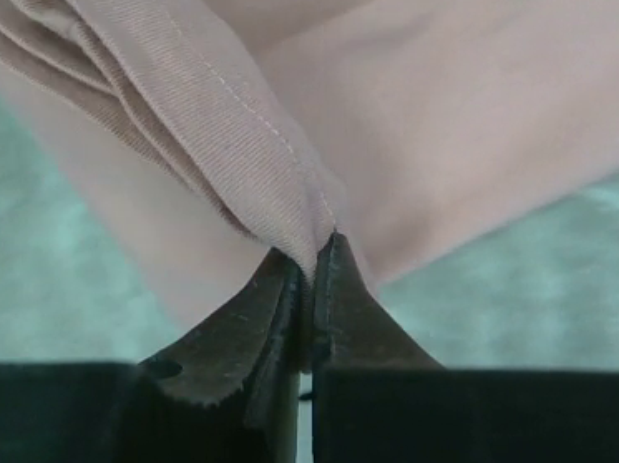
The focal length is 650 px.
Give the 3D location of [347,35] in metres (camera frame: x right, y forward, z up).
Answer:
(0.013, 0.217, 0.067)

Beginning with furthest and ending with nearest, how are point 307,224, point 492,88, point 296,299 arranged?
point 492,88 > point 307,224 > point 296,299

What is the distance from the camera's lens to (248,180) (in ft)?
0.46

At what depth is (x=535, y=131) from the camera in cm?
22.5

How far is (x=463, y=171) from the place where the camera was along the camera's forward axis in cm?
22.9

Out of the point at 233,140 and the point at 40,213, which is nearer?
the point at 233,140

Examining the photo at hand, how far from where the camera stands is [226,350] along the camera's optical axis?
0.278 ft

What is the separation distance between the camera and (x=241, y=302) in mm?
104

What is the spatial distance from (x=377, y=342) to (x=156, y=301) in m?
0.18

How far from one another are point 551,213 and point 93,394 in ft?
0.73

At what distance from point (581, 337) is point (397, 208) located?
0.09 m

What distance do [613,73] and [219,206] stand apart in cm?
15.4

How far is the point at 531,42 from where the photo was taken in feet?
0.71

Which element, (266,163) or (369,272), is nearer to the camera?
(266,163)

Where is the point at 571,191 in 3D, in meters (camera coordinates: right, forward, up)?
(0.094, 0.231, 0.014)

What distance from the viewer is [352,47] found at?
21.9 centimetres

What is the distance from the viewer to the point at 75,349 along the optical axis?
25.9 centimetres

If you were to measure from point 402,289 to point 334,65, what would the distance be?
3.39 inches

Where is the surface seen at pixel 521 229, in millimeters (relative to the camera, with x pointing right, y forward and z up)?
(77, 236, 1)

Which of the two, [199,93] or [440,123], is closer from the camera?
[199,93]

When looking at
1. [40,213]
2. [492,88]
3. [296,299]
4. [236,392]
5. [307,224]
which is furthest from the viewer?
[40,213]

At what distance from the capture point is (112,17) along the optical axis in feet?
0.46

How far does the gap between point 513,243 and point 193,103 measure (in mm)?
142
